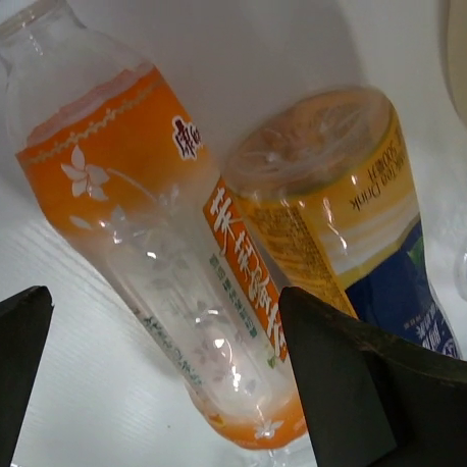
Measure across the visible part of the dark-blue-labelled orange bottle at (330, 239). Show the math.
True size ~ 5.6 cm
Edge pixels: (270, 255), (419, 217)
Size in pixels = sqrt((419 - 270)**2 + (255 - 217)**2) = 154 px
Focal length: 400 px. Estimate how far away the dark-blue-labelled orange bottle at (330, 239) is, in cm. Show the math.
Distance from the camera = focal length * true size / size in pixels = 400 * 5.6 / 154 = 14.5 cm
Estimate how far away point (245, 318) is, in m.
0.151
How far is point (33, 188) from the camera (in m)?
0.120
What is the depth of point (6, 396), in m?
0.115
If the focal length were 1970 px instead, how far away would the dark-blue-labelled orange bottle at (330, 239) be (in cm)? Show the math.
Distance from the camera = focal length * true size / size in pixels = 1970 * 5.6 / 154 = 71.6 cm
